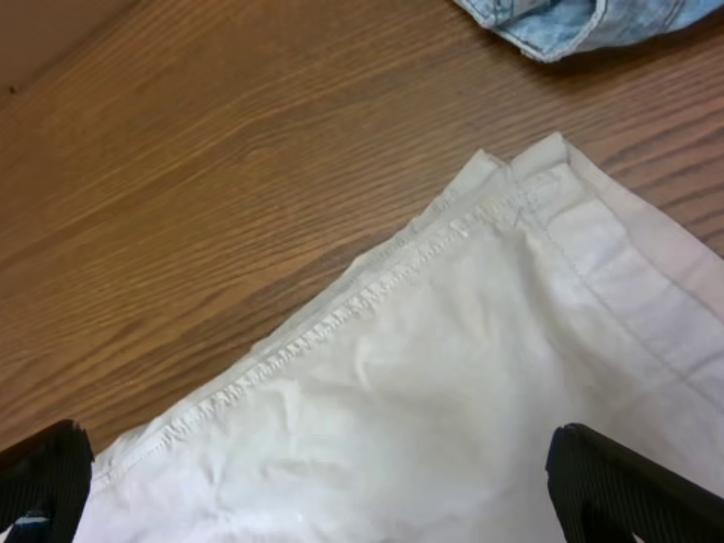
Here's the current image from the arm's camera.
(1) Along the viewing direction, how far away is pixel (302, 172)?
Solution: 30 cm
(2) Straight-line distance, pixel (496, 223) to pixel (287, 420)?
Solution: 15 cm
(3) Is pixel (315, 475) nearer to the camera than pixel (168, 296), or the other way round?
Solution: Pixel (315, 475)
(4) Determine the distance from pixel (472, 430) to pixel (293, 153).
Solution: 19 cm
(5) is pixel (293, 153) behind pixel (472, 430) depth-wise
Solution: Yes
(6) Distance of pixel (287, 420) from the lens?
Solution: 27 cm
